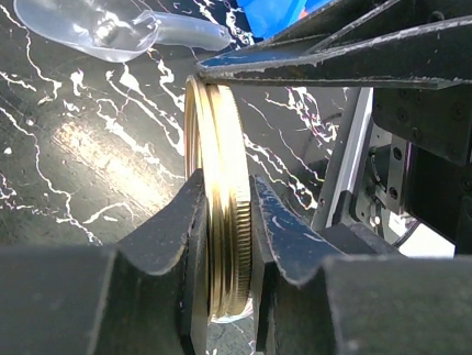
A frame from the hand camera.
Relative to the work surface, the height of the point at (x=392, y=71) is 10 inches.
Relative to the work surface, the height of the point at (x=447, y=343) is 12 inches.
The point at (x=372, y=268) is 12 inches above the work surface.
